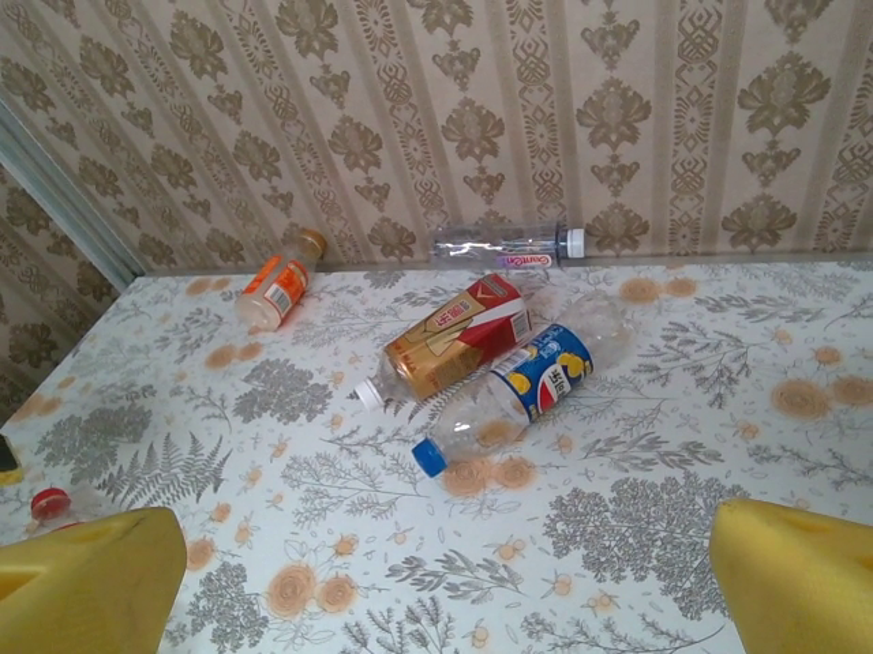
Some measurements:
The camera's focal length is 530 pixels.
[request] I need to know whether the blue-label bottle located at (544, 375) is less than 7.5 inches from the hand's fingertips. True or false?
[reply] False
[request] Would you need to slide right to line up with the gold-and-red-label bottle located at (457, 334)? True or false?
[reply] True
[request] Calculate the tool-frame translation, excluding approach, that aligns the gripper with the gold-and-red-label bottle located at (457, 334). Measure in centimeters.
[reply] 1.8 centimeters right and 14.6 centimeters down
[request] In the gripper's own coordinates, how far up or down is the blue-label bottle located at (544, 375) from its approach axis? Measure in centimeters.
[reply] 15.7 centimeters down
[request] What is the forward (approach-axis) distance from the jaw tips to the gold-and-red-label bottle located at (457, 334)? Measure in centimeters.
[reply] 38.1 centimeters
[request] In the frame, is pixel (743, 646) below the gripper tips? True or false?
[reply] True
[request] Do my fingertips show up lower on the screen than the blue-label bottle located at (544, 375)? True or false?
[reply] True
